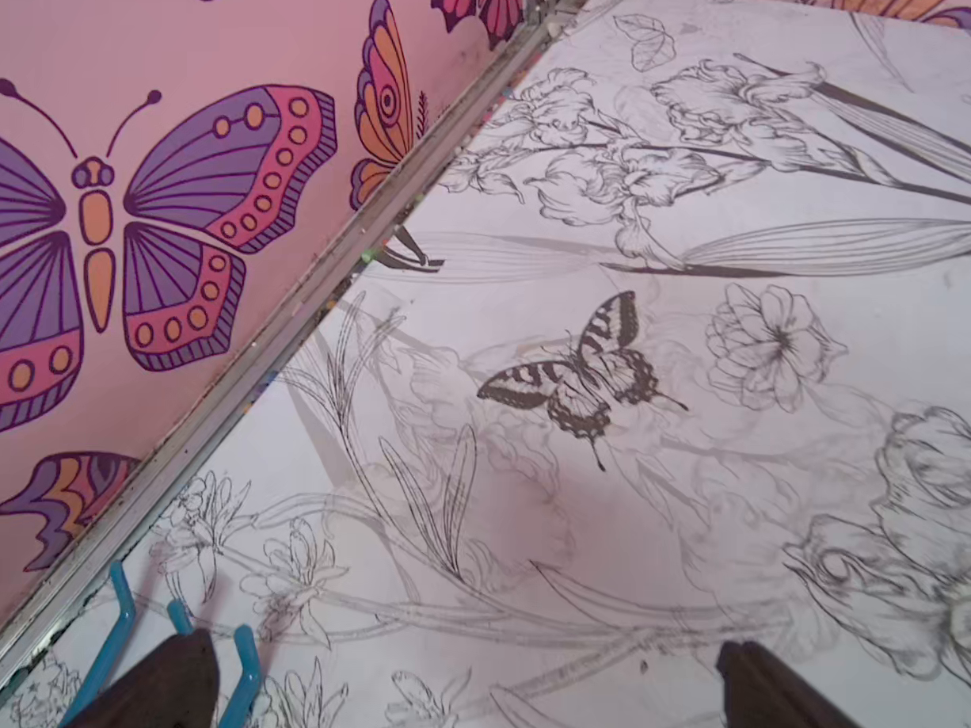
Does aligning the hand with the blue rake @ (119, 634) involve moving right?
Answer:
no
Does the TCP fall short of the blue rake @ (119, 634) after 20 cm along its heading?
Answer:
no
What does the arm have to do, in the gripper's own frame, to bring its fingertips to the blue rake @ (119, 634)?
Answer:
left 14.4 cm, down 10.5 cm, forward 8.8 cm
